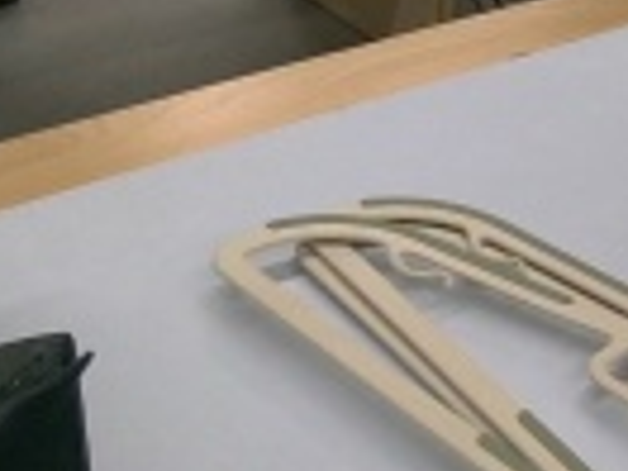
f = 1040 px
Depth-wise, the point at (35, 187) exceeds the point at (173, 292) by 0.10 m.
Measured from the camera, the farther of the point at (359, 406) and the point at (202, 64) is the point at (202, 64).
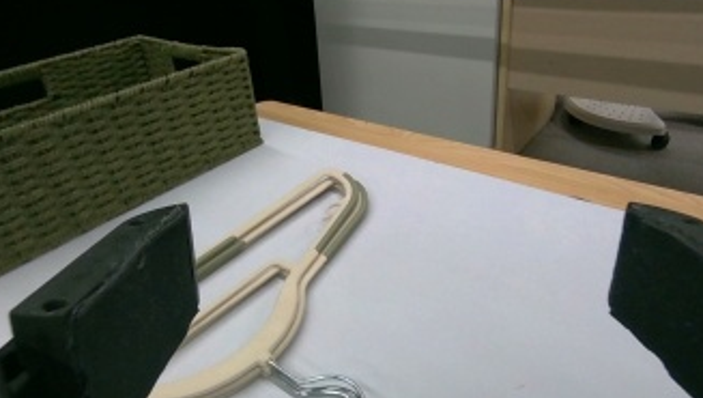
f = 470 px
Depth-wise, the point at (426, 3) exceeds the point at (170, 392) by 1.22 m.
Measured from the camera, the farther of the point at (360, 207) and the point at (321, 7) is the point at (321, 7).
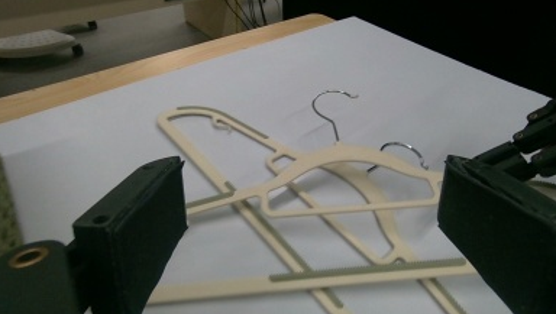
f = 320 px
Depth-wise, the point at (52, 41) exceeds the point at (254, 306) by 1.30 m.
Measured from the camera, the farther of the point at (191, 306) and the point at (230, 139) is the point at (230, 139).
